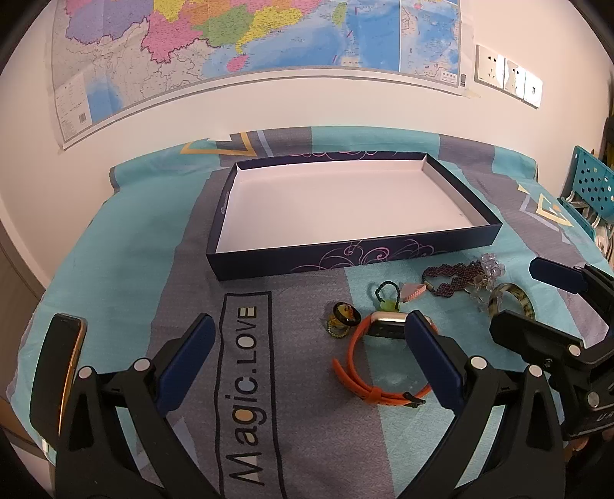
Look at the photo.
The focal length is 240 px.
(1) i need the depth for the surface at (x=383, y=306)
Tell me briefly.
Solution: 16.5 centimeters from the camera.
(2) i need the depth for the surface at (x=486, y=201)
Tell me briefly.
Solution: 27.3 centimeters from the camera.
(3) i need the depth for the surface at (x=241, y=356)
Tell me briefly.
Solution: 14.4 centimeters from the camera.
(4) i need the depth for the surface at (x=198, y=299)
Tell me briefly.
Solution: 17.8 centimeters from the camera.
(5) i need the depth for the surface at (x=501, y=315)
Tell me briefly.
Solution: 8.3 centimeters from the camera.
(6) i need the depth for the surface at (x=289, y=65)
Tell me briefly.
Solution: 30.1 centimeters from the camera.
